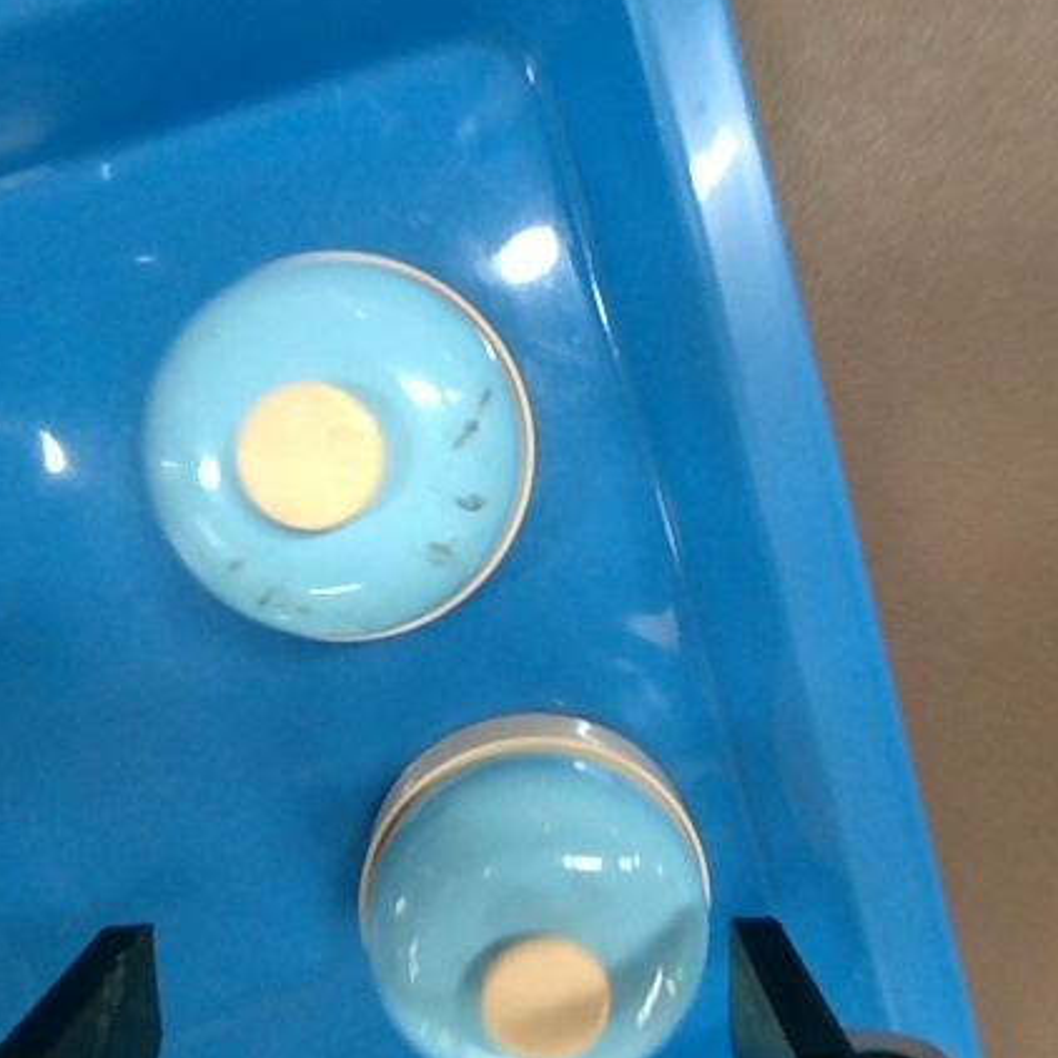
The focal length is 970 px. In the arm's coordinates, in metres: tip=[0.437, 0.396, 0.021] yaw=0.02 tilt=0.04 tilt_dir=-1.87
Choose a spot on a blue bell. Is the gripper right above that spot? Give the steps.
Blue bell: at (540, 898)
Going straight down, the gripper lands at: (442, 938)
Gap right in the image ~ 0.016 m
Gap up in the image ~ 0.012 m
Image right, in the arm's axes = (cos(yaw), sin(yaw)) = (cos(0.02), sin(0.02)) = (1.000, 0.020)
Image up, in the arm's axes = (-sin(yaw), cos(yaw)) = (-0.020, 1.000)
Move = gap right * image right + gap up * image up = 0.016 * (1.000, 0.020) + 0.012 * (-0.020, 1.000) = (0.016, 0.012) m
Goal = tip + move = (0.437, 0.396) + (0.016, 0.012) = (0.453, 0.408) m
Distance to move = sqrt(0.016**2 + 0.012**2) = 0.02000 m
Lined up (within 0.02 m)? 0.02000 >= 0.02, so no
